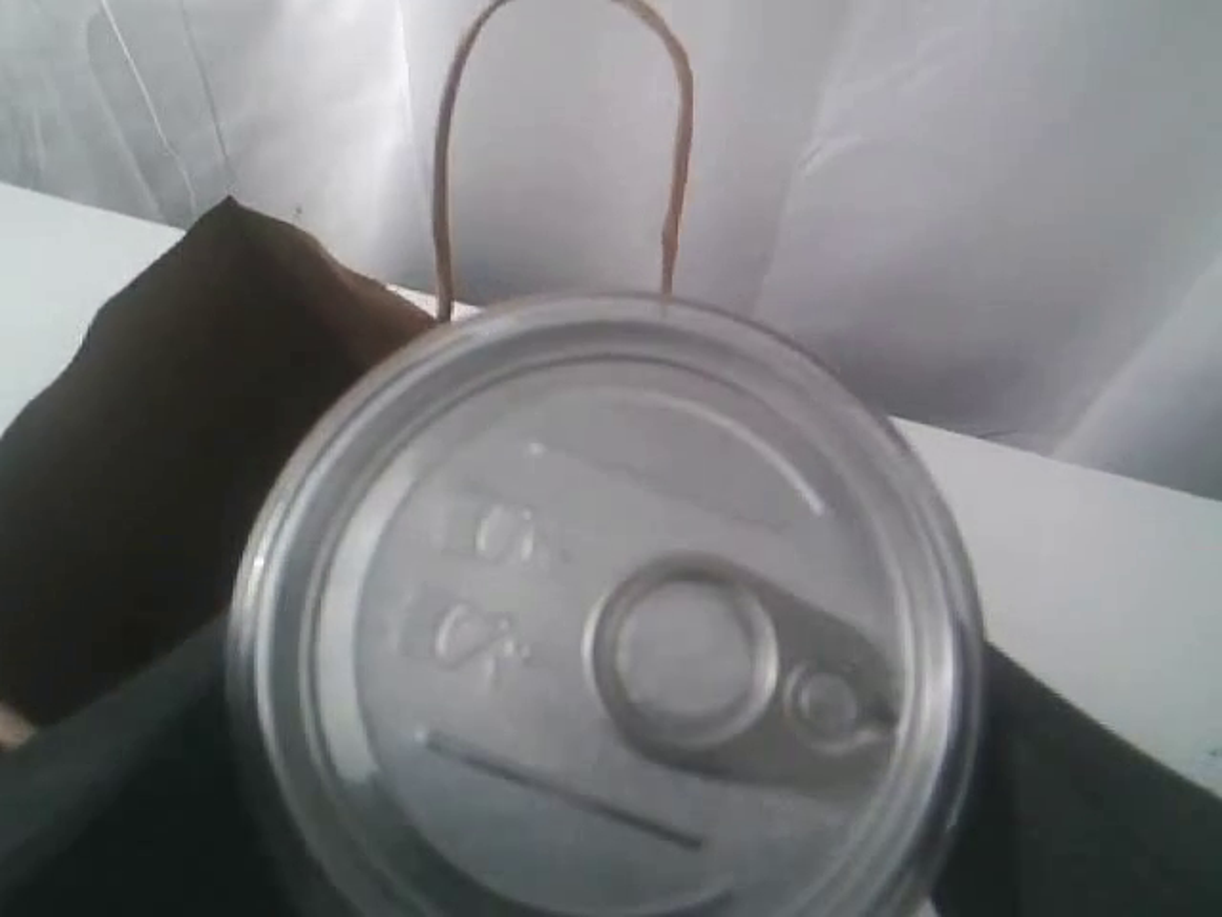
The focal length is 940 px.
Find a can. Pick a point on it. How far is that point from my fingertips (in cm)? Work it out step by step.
Where the fingertips would meet: pixel (620, 683), depth: about 12.0 cm
Can: pixel (604, 631), depth: about 10.4 cm
Forward = object depth - fingertip depth = 10.4 - 12.0 = -1.6 cm
Right of the fingertips: about -0.2 cm
Down from the fingertips: about -1.0 cm
Distance = sqrt(forward^2 + right^2 + down^2) = sqrt((-1.6)^2 + (-0.2)^2 + (-1.0)^2) = 1.9 cm
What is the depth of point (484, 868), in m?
0.10
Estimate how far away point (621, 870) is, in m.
0.10
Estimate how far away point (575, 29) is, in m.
0.53
